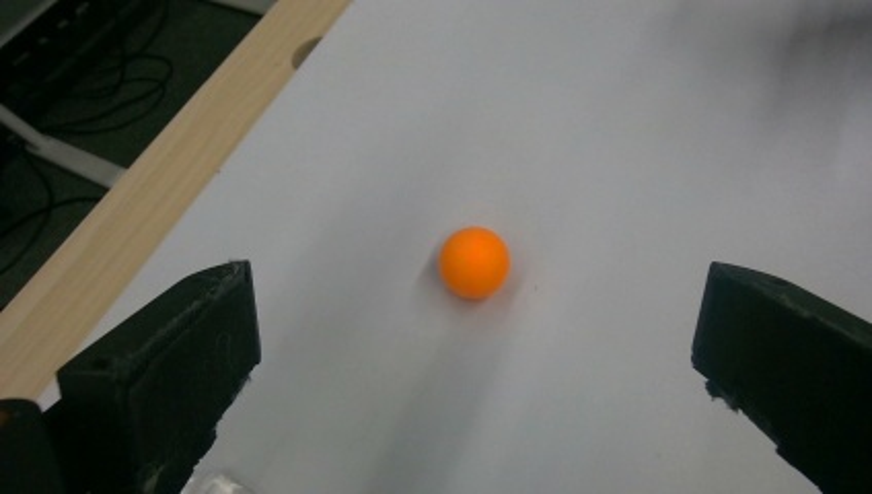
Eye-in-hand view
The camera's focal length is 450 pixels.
The estimated width of the ball is 4.1 centimetres.
